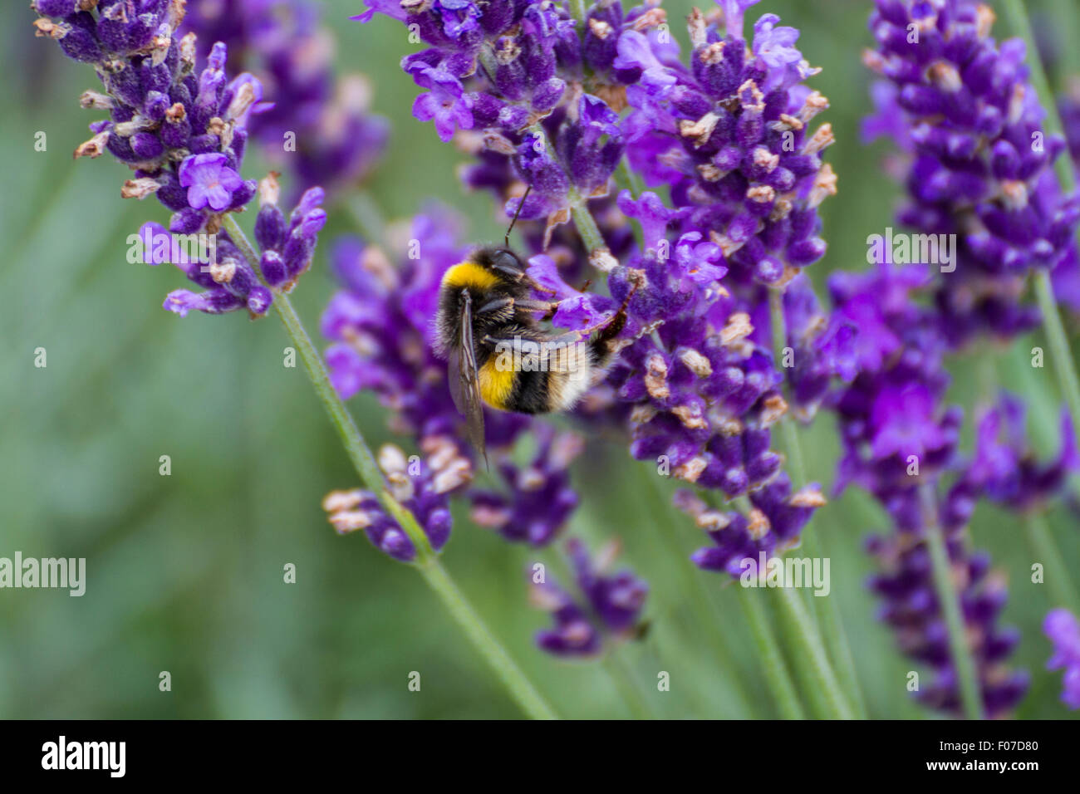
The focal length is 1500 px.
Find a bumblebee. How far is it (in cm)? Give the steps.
Pixel: (511, 342)
Opposite edges: (442, 280), (578, 399)
Apparent size = √((578 − 442)² + (399 − 280)²) = 181 px
Actual size ≈ 1.6 cm
Depth = focal length × actual size ÷ apparent size = 1500 × 1.6 ÷ 181 = 13.3 cm
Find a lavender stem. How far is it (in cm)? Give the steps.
Pixel: (395, 507)
Opposite edges: (227, 214), (529, 715)
Apparent size = √((529 − 227)² + (715 − 214)²) = 585 px
Actual size ≈ 4.5 cm
Depth = focal length × actual size ÷ apparent size = 1500 × 4.5 ÷ 585 = 11.5 cm
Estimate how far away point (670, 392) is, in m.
0.111
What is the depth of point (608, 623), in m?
0.143
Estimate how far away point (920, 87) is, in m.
0.124
